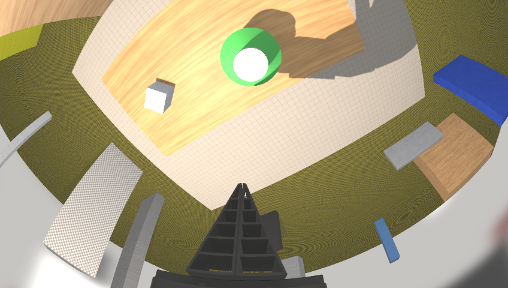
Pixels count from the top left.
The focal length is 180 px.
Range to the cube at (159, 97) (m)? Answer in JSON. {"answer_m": 0.289}
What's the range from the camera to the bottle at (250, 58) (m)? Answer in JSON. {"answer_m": 0.142}
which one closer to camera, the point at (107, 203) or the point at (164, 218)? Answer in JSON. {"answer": "point at (107, 203)"}
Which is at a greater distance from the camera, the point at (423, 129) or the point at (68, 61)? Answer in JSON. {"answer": "point at (423, 129)"}
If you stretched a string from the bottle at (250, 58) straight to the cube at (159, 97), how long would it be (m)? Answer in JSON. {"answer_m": 0.222}
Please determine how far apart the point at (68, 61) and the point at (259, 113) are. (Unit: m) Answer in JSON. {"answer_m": 1.764}
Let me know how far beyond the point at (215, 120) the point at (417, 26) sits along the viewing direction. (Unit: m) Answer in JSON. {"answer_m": 0.410}
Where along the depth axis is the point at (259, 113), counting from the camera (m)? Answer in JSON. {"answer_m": 0.362}
